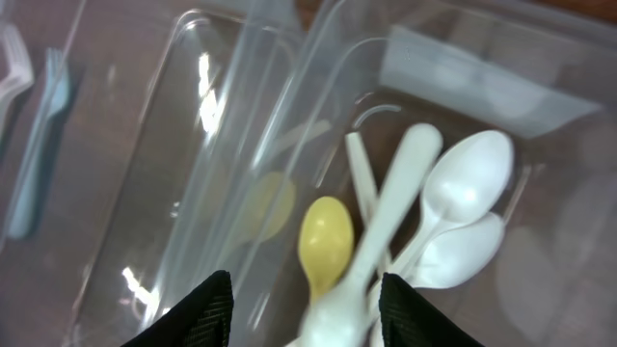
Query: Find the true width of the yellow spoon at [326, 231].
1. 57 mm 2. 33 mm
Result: 2.
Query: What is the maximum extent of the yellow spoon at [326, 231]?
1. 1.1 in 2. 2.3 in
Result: 2.
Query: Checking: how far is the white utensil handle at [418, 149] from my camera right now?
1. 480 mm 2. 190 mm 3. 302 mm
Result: 2.
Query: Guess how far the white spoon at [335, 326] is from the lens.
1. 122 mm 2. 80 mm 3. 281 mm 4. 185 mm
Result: 4.
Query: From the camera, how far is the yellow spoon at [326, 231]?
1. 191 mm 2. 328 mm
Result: 1.
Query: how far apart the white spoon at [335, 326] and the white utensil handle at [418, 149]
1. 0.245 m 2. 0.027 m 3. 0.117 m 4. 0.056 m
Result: 3.
